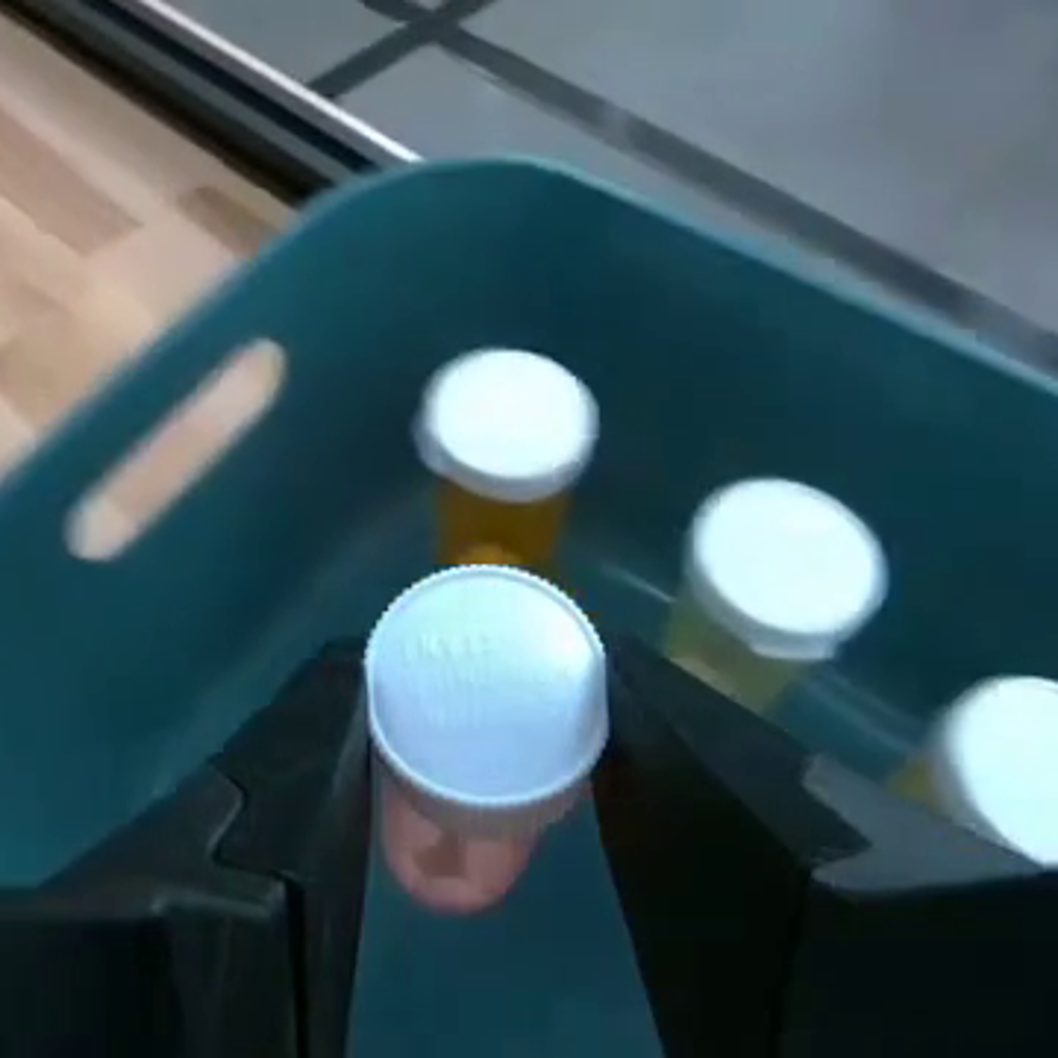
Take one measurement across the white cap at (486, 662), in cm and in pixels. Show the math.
Real size ≈ 2.7 cm
Endpoints: (486, 568), (486, 836)
Size in pixels = 836 - 568 = 268 px
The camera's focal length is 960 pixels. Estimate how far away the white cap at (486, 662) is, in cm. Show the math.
Distance from the camera = focal length * real size / size in pixels = 960 * 2.7 / 268 = 9.7 cm
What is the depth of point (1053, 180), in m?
1.411
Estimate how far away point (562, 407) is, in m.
0.156
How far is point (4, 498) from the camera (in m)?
0.129
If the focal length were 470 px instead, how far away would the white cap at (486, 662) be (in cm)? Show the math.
Distance from the camera = focal length * real size / size in pixels = 470 * 2.7 / 268 = 4.7 cm
